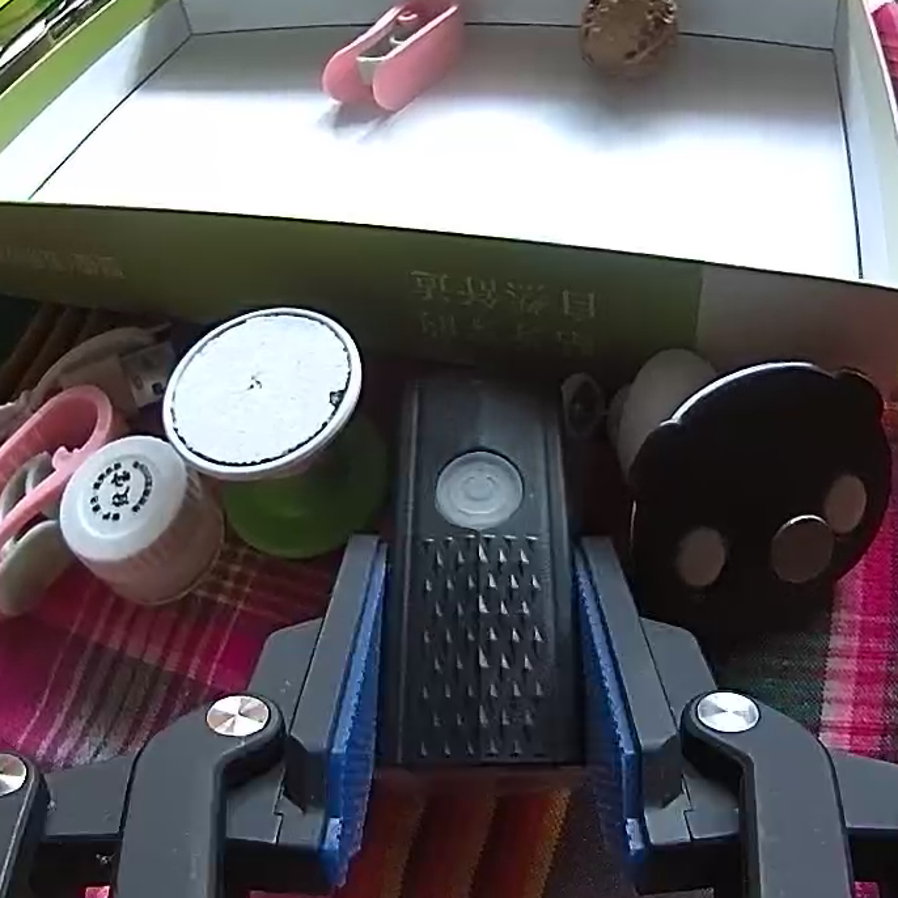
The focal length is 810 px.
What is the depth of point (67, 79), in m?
0.231
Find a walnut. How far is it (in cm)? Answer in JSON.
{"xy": [632, 21], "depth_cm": 20.4}
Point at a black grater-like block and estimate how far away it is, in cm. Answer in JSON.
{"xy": [479, 640], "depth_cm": 10.3}
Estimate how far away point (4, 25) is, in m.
0.352
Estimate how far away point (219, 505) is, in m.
0.138
